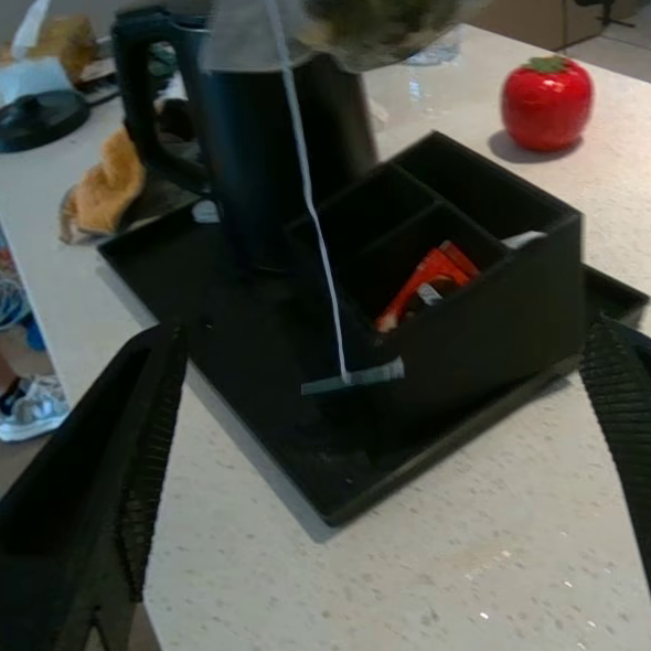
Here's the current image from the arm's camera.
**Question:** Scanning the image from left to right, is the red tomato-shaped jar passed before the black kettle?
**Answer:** no

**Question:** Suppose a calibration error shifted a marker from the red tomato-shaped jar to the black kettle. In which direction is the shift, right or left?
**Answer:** left

